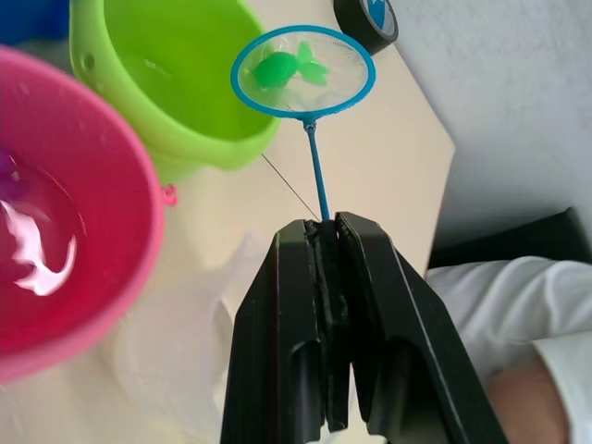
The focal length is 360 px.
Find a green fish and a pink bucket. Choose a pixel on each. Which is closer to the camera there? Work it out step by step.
Green fish: pixel (280, 65), depth: about 18.9 cm
Pink bucket: pixel (58, 127), depth: about 15.3 cm
Compare the depths: 15.3 < 18.9
Answer: pink bucket
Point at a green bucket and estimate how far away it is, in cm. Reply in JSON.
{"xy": [159, 69], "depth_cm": 24.3}
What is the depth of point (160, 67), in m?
0.243
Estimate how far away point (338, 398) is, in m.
0.067
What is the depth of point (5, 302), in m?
0.160
